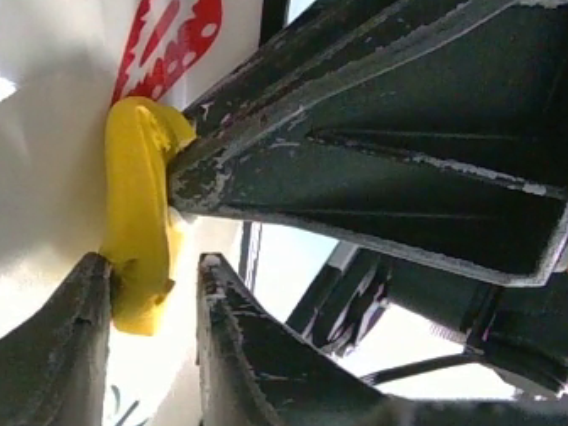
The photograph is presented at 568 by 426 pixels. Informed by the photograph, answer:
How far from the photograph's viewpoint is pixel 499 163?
0.149 meters

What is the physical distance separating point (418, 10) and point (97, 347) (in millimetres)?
79

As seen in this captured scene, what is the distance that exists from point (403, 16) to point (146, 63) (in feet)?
0.176

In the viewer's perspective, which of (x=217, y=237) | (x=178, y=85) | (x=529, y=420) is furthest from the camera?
(x=217, y=237)

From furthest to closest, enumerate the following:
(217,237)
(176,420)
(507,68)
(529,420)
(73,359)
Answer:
(176,420), (217,237), (507,68), (73,359), (529,420)

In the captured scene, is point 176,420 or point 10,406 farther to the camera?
point 176,420

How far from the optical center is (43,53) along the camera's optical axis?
0.120 metres

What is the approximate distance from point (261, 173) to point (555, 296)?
322 mm

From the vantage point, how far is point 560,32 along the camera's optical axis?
137mm

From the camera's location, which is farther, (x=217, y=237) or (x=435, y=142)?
(x=217, y=237)

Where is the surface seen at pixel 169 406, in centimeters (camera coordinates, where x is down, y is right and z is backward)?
(6.5, -3.9, -24.3)

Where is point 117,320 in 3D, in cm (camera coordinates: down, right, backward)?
(2.2, -3.5, -14.9)

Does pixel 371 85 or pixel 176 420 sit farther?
pixel 176 420

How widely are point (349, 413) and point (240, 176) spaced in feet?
0.281

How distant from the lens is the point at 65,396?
0.076m

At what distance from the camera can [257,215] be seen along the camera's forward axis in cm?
16.2

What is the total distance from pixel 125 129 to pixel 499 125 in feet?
0.241

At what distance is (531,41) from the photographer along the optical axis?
0.138 meters

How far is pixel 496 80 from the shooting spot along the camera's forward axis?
0.143 metres

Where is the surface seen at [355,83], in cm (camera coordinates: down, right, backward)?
(-2.4, 1.3, -13.7)

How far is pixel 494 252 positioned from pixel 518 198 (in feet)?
0.040

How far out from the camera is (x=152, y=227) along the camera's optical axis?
0.144 metres

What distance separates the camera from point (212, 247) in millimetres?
227
